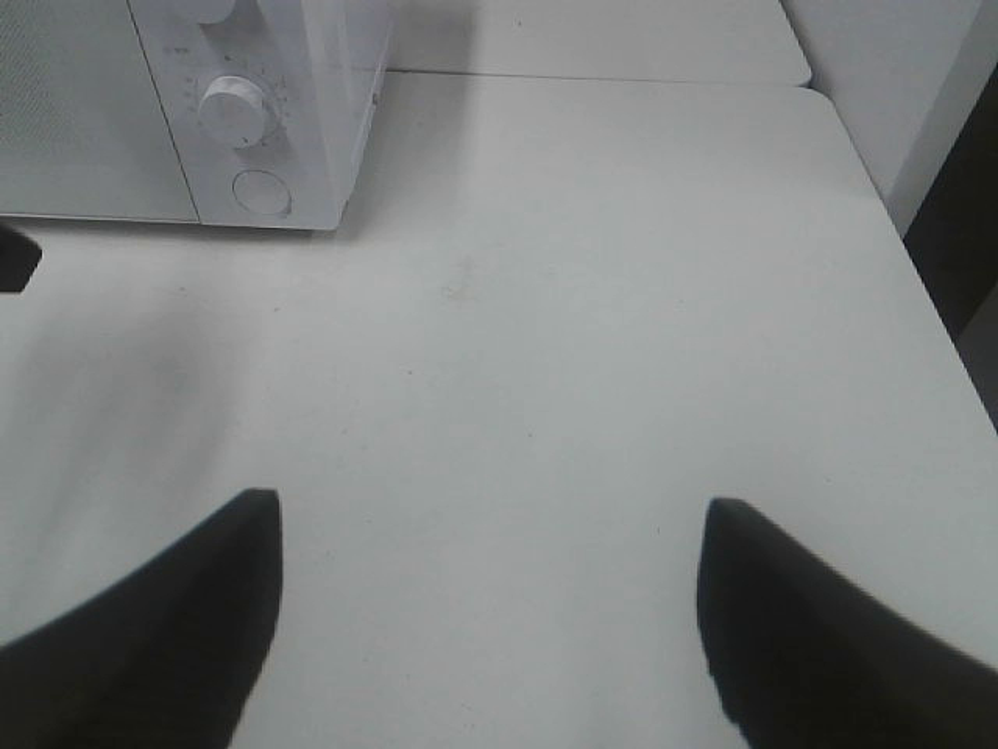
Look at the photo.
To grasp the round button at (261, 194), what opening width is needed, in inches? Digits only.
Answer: 1.4
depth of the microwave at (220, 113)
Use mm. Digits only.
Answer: 443
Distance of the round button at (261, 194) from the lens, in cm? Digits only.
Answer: 50.2
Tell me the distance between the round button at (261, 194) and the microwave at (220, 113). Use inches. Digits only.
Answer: 2.7
